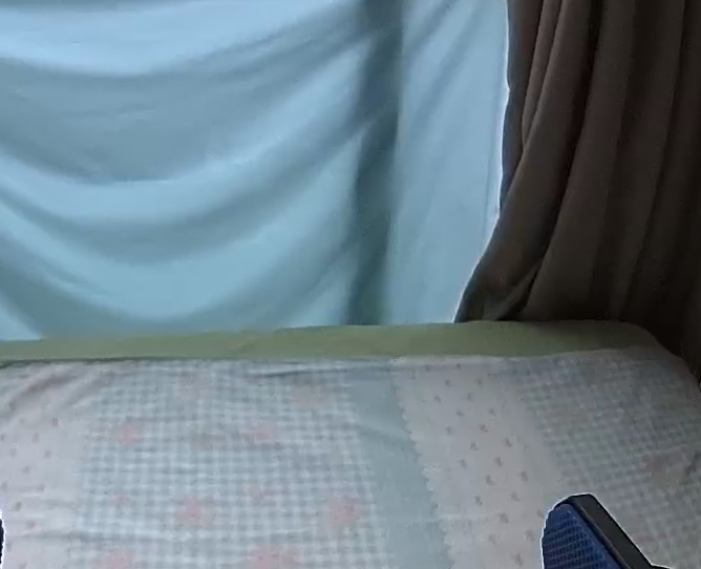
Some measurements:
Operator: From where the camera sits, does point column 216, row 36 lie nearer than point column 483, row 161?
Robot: Yes
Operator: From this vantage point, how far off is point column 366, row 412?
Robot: Approx. 34.3 inches
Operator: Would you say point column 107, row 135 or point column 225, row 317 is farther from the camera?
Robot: Point column 225, row 317
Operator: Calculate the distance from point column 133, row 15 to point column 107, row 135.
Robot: Approx. 8.4 inches
